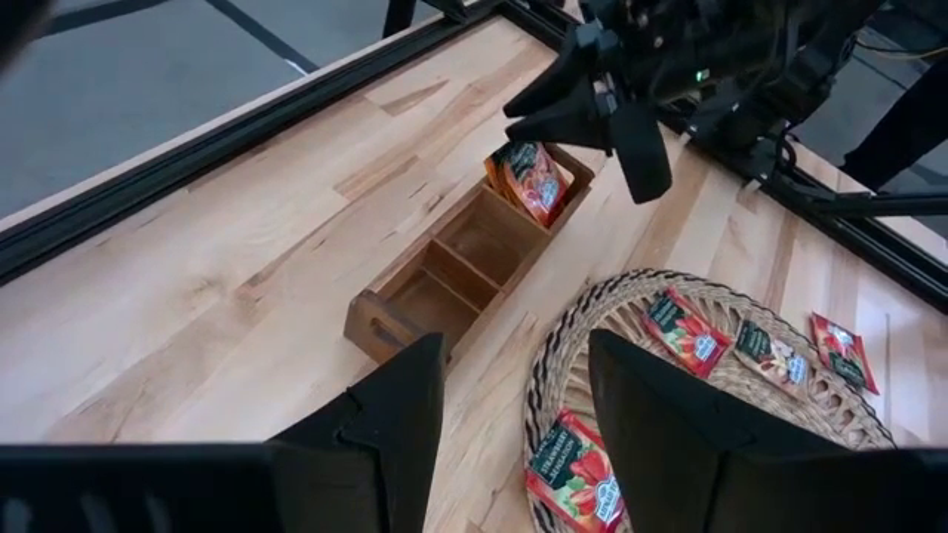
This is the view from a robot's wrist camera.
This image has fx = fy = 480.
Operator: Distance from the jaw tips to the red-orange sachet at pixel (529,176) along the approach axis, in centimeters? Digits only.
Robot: 31.3
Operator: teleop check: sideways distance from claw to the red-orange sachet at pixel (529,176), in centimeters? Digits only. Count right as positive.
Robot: 3.3
